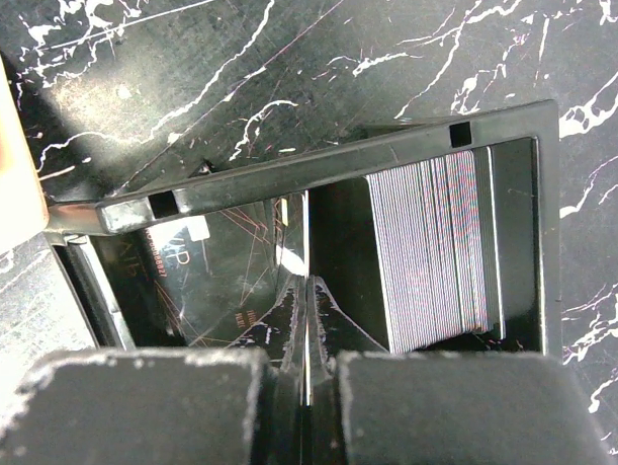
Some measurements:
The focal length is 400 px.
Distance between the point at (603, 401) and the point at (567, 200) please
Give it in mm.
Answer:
154 millimetres
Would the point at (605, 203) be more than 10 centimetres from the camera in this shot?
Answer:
yes
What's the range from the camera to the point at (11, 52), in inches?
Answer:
6.3 inches
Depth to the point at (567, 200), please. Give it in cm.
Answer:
22.4 centimetres
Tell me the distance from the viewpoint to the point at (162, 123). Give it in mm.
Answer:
176 millimetres
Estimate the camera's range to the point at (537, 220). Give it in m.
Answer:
0.133 metres
